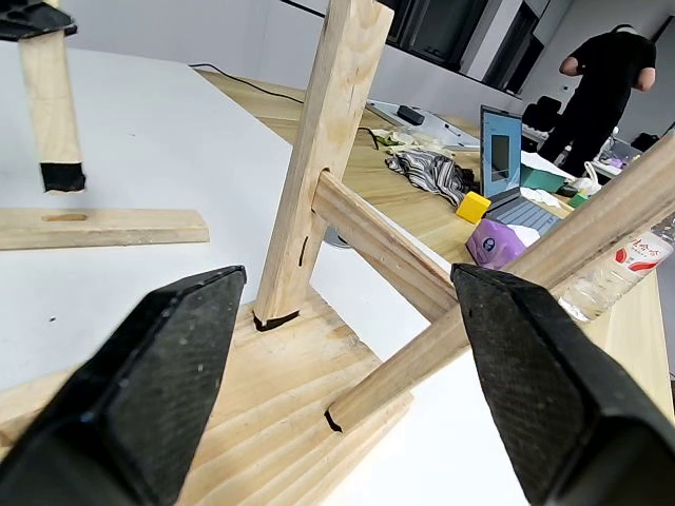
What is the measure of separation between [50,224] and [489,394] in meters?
0.36

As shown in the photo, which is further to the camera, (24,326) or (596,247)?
(24,326)

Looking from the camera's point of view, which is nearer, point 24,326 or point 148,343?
point 148,343

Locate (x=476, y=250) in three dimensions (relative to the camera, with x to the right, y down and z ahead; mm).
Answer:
(211, -23, 508)

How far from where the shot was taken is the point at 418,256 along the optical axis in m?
0.16

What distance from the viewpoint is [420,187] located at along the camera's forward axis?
0.71m

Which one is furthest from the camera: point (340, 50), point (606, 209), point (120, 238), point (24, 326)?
point (120, 238)

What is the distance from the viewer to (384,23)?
0.16 metres

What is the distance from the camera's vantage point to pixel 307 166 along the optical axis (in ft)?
0.61

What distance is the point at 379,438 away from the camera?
0.715 feet

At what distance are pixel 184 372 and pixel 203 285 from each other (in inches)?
0.79

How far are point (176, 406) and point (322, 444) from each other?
156 millimetres

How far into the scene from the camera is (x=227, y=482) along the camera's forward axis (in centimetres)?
16.5

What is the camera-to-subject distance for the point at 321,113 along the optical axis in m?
0.17

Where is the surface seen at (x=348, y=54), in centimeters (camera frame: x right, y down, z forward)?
(0.3, -10.5, 16.1)

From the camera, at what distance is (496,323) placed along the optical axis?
0.247 ft

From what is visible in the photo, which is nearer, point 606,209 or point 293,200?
point 606,209

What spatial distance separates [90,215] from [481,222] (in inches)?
19.70

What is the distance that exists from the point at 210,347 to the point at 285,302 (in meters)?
0.16

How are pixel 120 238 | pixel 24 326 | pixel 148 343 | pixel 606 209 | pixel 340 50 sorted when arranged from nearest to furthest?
pixel 148 343 → pixel 606 209 → pixel 340 50 → pixel 24 326 → pixel 120 238

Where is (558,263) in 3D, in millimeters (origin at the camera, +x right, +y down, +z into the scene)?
(74, 0, 111)

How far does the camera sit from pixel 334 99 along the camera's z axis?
0.17m

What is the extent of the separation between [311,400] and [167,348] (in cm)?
17.2
